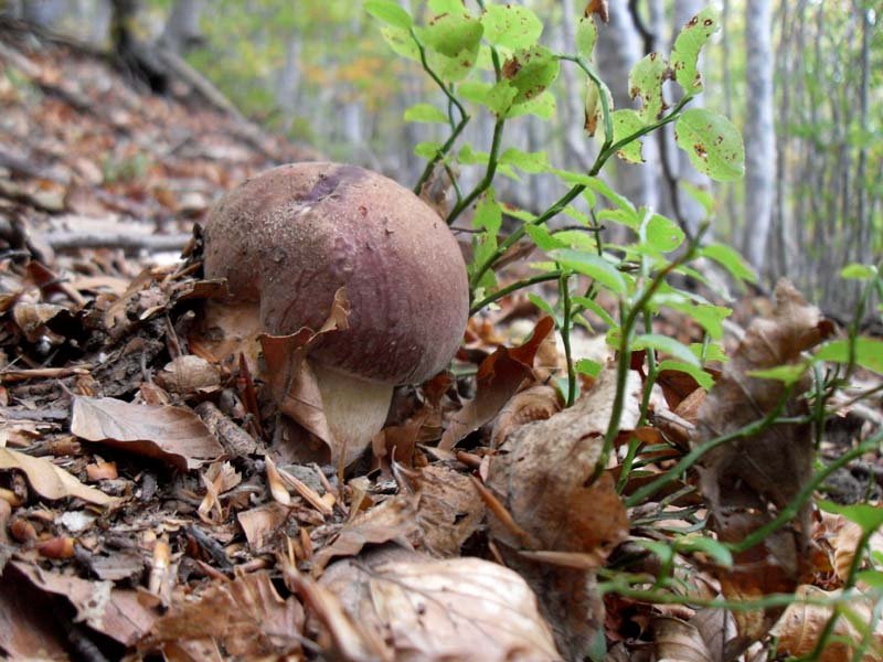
Length of the straight line joining the green foliage at (711, 143) and the green plant stem at (626, 350)? Roughly is fine. Answer: Around 8 centimeters.
Measured from the camera, is the dry brown leaf at (759, 459) farther than the white mushroom stem at (352, 408)? Answer yes or no. Answer: No.
Depth to the green leaf at (692, 49), please. Roughly is fine. Answer: Around 26 centimeters.
Can you tell if the mushroom at (359, 257) is more than 11 centimeters away from the camera? Answer yes or no. Answer: Yes.
Tell me: the green foliage at (711, 143) or the green plant stem at (626, 350), which is nearer the camera? Answer: The green plant stem.
Report the depth value at the spot at (336, 188). Roughly is fine. Answer: Around 29 centimeters.
How far is the spot at (244, 277) from where the picture was taken? Roughly is fine. Answer: Around 29 centimeters.
What's the distance from my viewpoint to the spot at (613, 139)? Roughly is fine. Answer: Around 28 centimeters.
